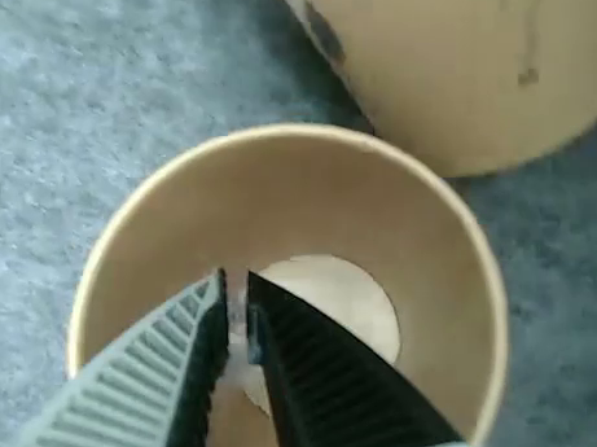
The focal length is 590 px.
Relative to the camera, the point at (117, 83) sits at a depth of 146 mm.
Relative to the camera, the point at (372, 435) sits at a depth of 86 mm.
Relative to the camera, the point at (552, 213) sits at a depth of 179 mm.
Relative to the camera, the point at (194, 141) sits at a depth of 156 mm.
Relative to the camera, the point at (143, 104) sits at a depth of 150 mm.
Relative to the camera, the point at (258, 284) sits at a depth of 131 mm.
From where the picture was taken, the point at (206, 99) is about 149 mm away.
